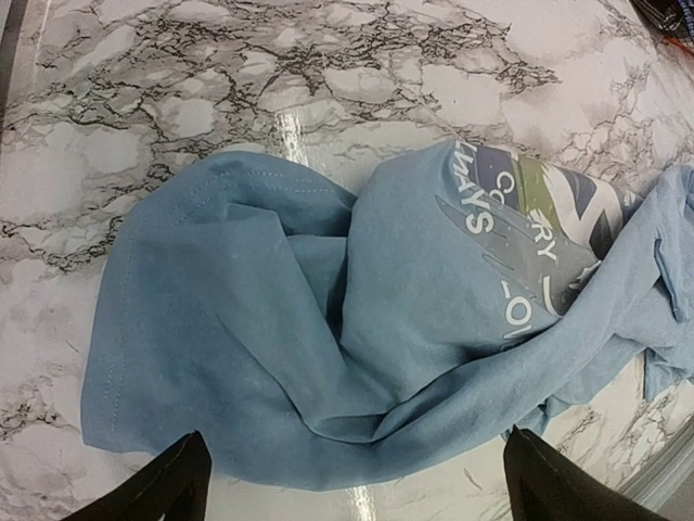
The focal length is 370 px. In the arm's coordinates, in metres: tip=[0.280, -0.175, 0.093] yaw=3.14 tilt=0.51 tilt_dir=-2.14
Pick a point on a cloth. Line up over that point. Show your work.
Cloth: at (345, 341)
Going straight down, the gripper lands at: (319, 395)
Error right in the picture ≈ 0.011 m
Error up in the picture ≈ 0.023 m
Picture right, in the arm's axes = (cos(yaw), sin(yaw)) = (cos(3.14), sin(3.14)) = (-1.000, 0.002)
Picture up, in the arm's axes = (-sin(yaw), cos(yaw)) = (-0.002, -1.000)
Move = error right * picture right + error up * picture up = 0.011 * (-1.000, 0.002) + 0.023 * (-0.002, -1.000) = (-0.011, -0.023) m
Target = tip + move = (0.280, -0.175) + (-0.011, -0.023) = (0.269, -0.198) m
Distance to move = sqrt((-0.011)^2 + (-0.023)^2) = 0.025 m
Already lined up (within 0.02 m)? 0.025 >= 0.02, so no
